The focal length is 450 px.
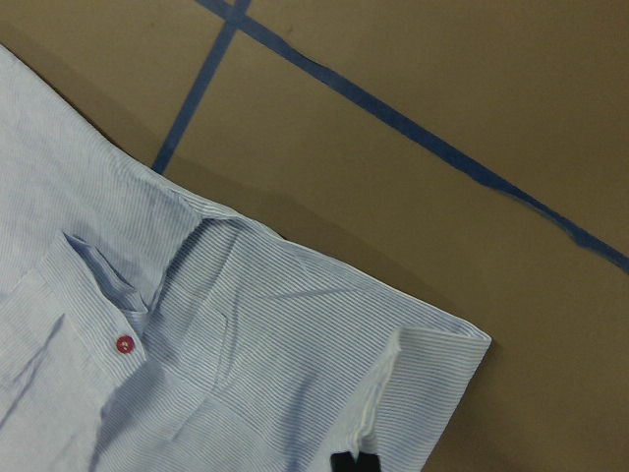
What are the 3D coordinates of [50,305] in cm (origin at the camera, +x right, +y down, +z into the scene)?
(-20.1, 5.4, 34.4)

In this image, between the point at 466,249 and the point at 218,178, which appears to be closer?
the point at 466,249

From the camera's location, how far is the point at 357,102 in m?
0.290

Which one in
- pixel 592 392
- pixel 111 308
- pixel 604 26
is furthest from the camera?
pixel 111 308

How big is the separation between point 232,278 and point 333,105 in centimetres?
13.7

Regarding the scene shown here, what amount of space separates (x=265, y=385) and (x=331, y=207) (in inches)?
5.26

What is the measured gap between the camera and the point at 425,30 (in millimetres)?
276

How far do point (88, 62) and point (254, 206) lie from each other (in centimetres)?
16.0

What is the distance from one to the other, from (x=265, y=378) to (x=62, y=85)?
0.260 m

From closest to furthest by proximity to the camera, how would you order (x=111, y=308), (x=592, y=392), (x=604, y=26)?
(x=604, y=26) < (x=592, y=392) < (x=111, y=308)

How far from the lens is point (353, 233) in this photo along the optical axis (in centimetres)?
29.9

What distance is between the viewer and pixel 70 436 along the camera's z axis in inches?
14.53

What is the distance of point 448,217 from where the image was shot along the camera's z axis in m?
0.285

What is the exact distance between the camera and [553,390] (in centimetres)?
28.2

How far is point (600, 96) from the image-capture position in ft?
0.847

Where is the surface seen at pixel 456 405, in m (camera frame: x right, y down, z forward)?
(0.090, 0.109, 0.291)

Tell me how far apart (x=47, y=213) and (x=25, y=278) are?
0.058 meters

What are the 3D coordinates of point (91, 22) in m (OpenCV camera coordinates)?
(-0.159, -0.151, 0.322)

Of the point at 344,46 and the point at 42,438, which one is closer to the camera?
the point at 344,46

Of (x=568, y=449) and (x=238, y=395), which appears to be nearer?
(x=568, y=449)

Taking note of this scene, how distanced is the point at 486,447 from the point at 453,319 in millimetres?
89

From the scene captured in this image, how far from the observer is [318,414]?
0.313m

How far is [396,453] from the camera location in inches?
11.49
